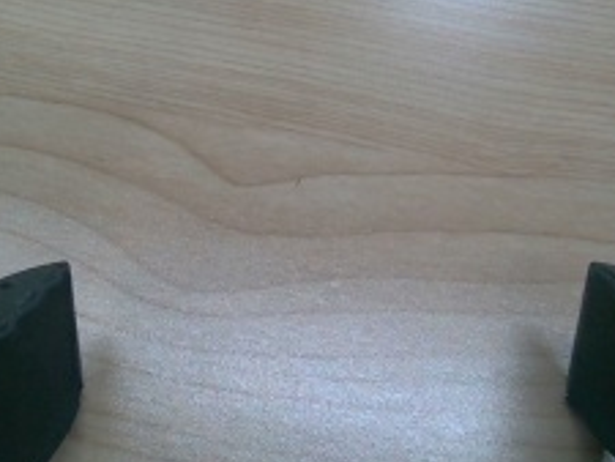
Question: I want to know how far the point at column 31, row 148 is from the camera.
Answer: 12.5 cm

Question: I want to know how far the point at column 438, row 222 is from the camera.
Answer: 12.1 cm

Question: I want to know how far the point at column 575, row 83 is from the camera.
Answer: 14.1 cm

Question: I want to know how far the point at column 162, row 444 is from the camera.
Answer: 9.6 cm

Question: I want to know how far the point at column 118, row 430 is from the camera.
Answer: 9.7 cm

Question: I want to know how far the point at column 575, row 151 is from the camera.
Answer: 13.1 cm

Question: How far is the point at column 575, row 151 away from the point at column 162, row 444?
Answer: 10.3 cm

